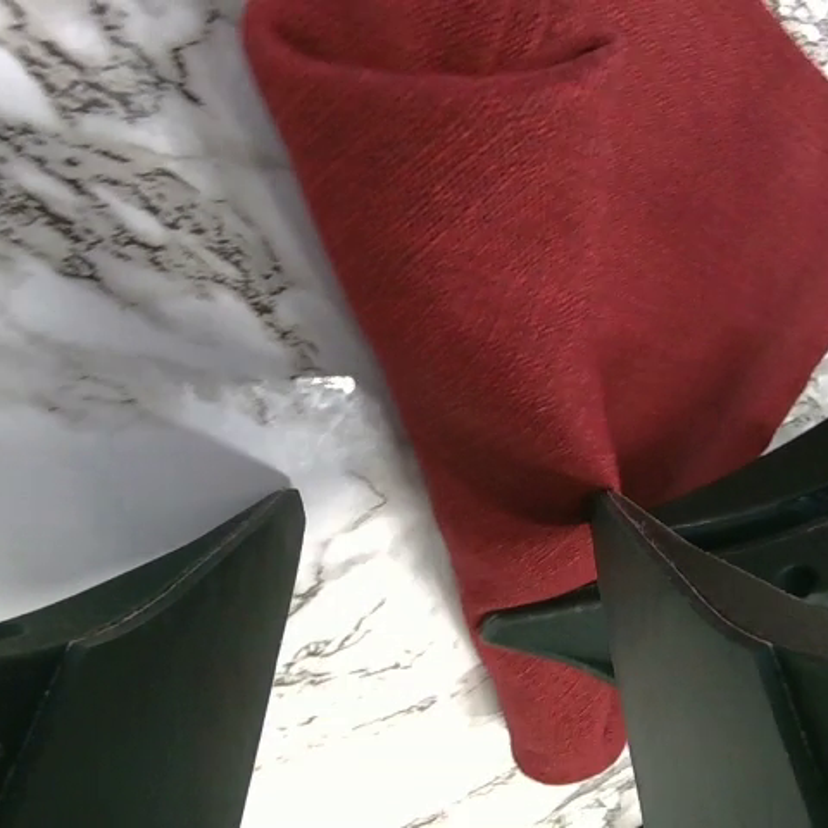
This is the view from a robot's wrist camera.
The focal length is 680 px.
Input: How far from the tips of my gripper is the dark red napkin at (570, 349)? Reply in plain English.
Output: Around 1.7in to the dark red napkin.
